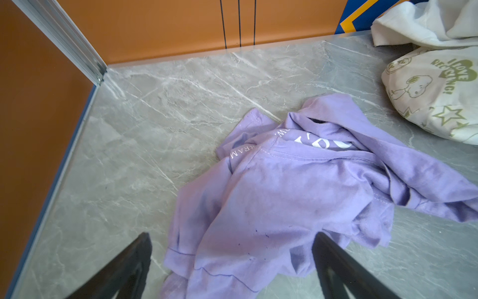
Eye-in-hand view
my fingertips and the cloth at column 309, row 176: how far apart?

12.9 centimetres

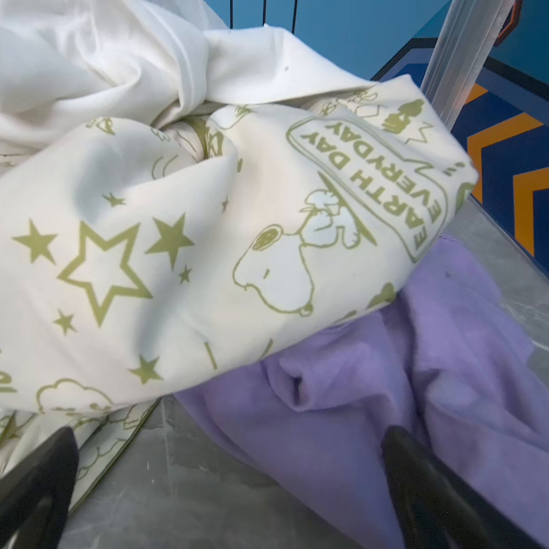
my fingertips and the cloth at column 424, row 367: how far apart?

9.6 centimetres

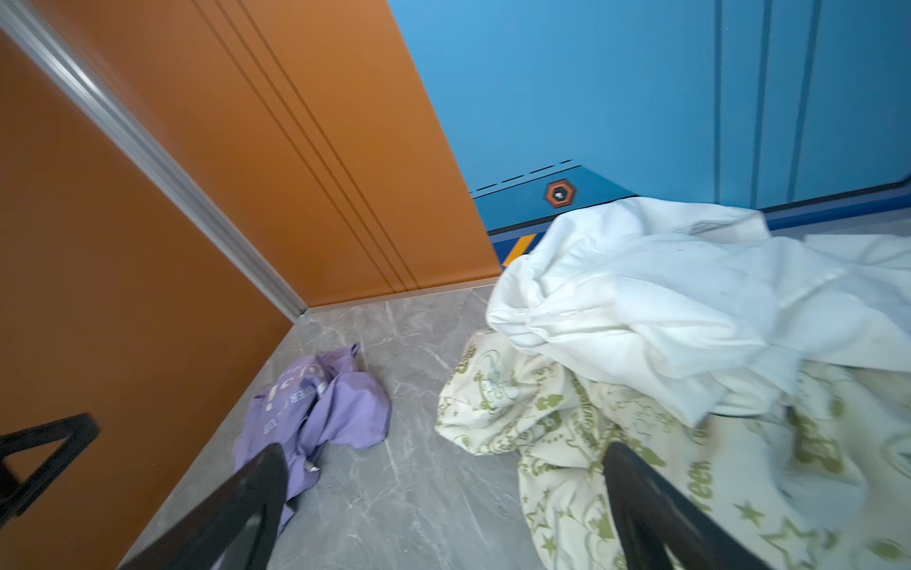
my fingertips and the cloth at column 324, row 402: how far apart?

44.1 centimetres

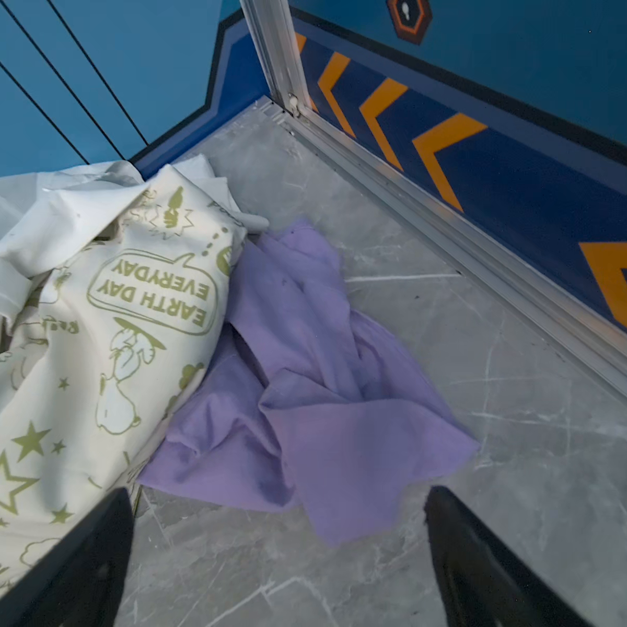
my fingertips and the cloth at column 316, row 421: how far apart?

9.1 centimetres

